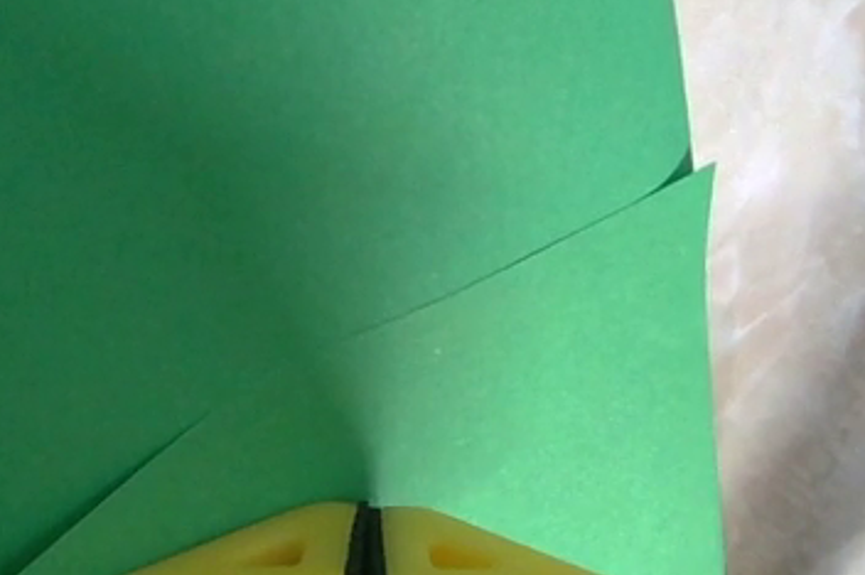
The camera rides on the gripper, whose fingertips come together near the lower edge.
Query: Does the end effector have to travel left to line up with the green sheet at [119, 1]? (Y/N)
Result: Y
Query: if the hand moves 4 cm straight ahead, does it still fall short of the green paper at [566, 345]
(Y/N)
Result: N
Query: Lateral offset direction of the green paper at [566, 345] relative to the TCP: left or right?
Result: right
